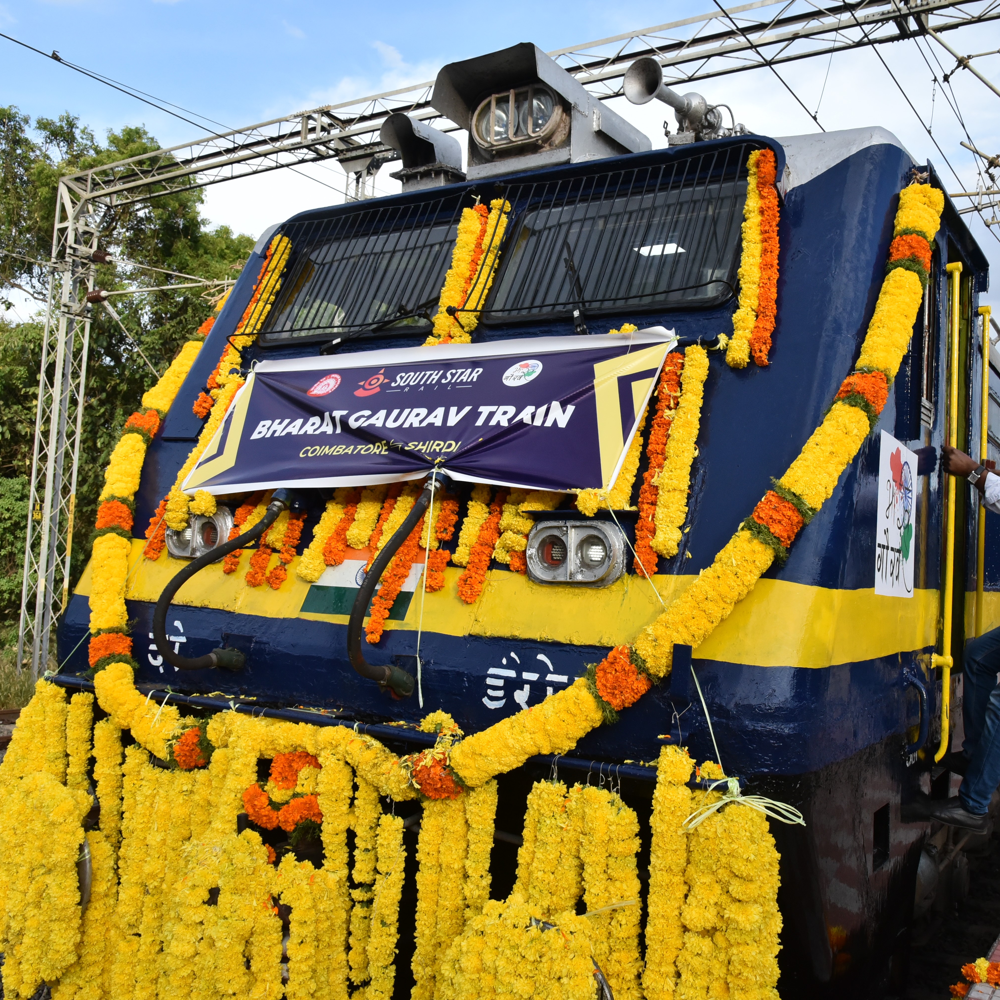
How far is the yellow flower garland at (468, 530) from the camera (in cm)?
301.6
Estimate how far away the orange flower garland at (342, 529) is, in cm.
321.7
